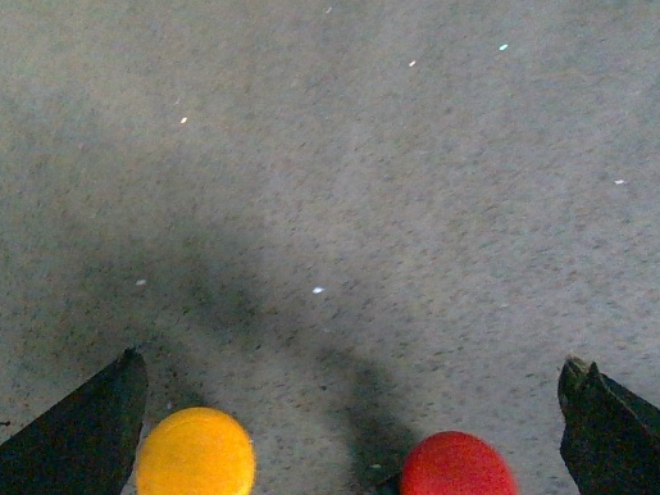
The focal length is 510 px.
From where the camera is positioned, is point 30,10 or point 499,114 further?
point 30,10

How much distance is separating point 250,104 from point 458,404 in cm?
23.7

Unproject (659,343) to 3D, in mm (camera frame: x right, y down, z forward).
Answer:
(173, 50, 274)

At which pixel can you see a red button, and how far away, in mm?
(459,494), 160 mm

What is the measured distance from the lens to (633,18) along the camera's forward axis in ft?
1.498

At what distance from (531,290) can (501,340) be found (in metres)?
0.038

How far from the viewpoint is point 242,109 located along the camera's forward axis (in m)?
0.352

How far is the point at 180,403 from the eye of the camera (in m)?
0.234

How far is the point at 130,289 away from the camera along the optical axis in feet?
0.877

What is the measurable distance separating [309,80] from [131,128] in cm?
13.1

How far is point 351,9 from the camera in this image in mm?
430

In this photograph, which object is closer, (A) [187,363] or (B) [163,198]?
(A) [187,363]

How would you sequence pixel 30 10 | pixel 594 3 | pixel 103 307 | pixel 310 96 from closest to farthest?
pixel 103 307 → pixel 310 96 → pixel 30 10 → pixel 594 3

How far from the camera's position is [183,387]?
0.238 meters

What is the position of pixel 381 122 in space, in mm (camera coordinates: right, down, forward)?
(35, -85, 354)

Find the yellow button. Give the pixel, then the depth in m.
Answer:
(196, 471), 0.153 m

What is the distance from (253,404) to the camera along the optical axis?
0.237 m

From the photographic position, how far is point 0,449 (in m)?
0.068

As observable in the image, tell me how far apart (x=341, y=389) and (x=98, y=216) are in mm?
173
